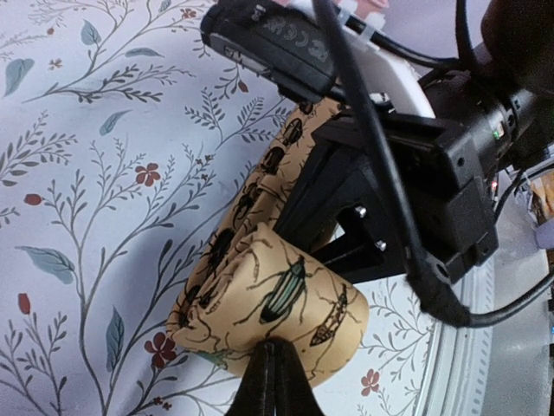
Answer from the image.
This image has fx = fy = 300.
How far back from the lens is point (75, 35) in cm? Reply in plain English.
Answer:
Around 15.1 cm.
Is it more than 20 cm from the camera to point (394, 24)?
Answer:
yes
Point (440, 387) — depth in cm? Reply in plain English.
Answer:
18.8 cm, roughly.
Please report how much more distance separates the camera from point (280, 225) than from point (260, 261). Report lengths in cm. Reply in plain English.
Answer:
4.0 cm behind.
I want to know how far point (72, 59) is from the camera. Report lengths in cm. Reply in plain English.
Answer:
Its depth is about 14.4 cm.
From where this photo was taken, how far away is point (496, 289) in cm? Reply in plain English.
Answer:
Its depth is about 29.7 cm.
Between point (75, 35) and point (496, 289), what's the distance in cm? Reply in plain English.
Answer:
They're about 50.4 cm apart.
